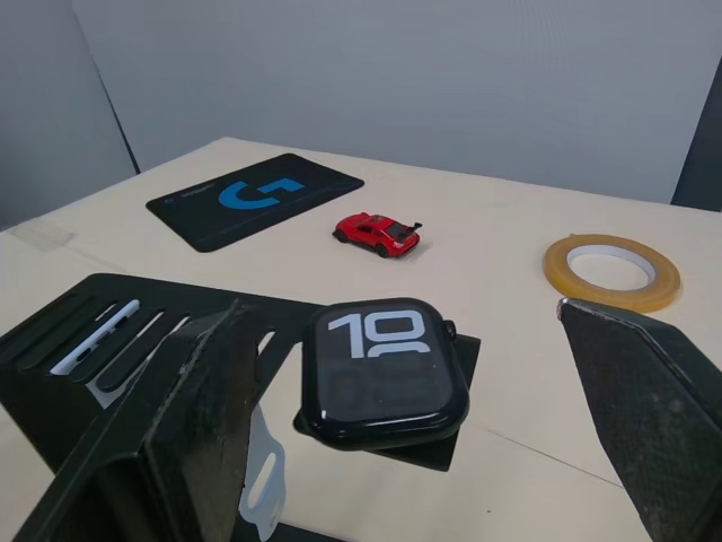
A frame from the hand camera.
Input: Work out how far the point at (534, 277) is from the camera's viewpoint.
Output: 405 millimeters
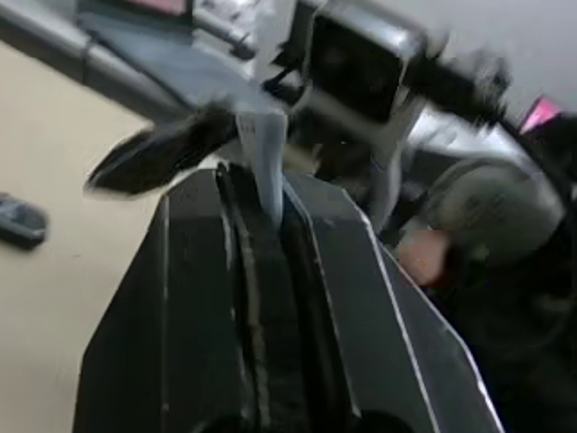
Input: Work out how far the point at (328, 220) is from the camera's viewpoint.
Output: 74 millimeters
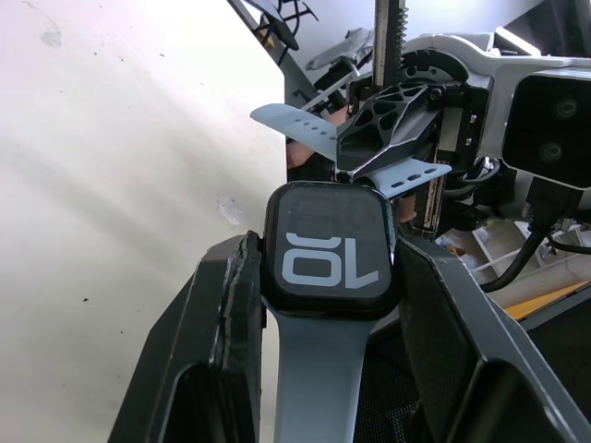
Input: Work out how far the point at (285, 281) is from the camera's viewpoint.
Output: 85 millimeters
